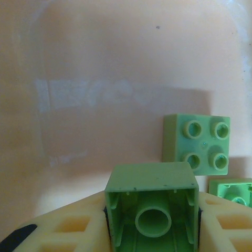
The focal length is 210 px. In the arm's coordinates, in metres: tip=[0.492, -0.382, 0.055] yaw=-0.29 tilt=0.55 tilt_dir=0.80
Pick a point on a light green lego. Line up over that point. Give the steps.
Light green lego: pixel (152, 204)
Going straight down, the gripper lands at: (153, 201)
Gap right in the image ≈ -0.006 m
Gap up in the image ≈ 0.007 m
Image right, in the arm's axes = (cos(yaw), sin(yaw)) = (cos(-0.29), sin(-0.29)) = (0.958, -0.286)
Image up, in the arm's axes = (-sin(yaw), cos(yaw)) = (0.286, 0.958)
Move = gap right × image right + gap up × image up = -0.006 × (0.958, -0.286) + 0.007 × (0.286, 0.958) = (-0.004, 0.008) m
Goal = tip + move = (0.492, -0.382) + (-0.004, 0.008) = (0.488, -0.374) m
Length of the move = √((-0.004)² + 0.008²) = 0.009 m
Lined up before moving (within 0.02 m)? 0.009 < 0.02, so yes
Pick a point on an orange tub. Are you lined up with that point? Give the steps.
Orange tub: pixel (111, 78)
Going straight down, the gripper lands at: (153, 201)
Gap right in the image ≈ -0.016 m
Gap up in the image ≈ 0.062 m
Image right, in the arm's axes = (cos(yaw), sin(yaw)) = (cos(-0.29), sin(-0.29)) = (0.958, -0.286)
Image up, in the arm's axes = (-sin(yaw), cos(yaw)) = (0.286, 0.958)
Move = gap right × image right + gap up × image up = -0.016 × (0.958, -0.286) + 0.062 × (0.286, 0.958) = (0.002, 0.064) m
Goal = tip + move = (0.492, -0.382) + (0.002, 0.064) = (0.494, -0.318) m
Length of the move = √(0.002² + 0.064²) = 0.064 m
Lined up (within 0.02 m)? 0.064 ≥ 0.02, so no
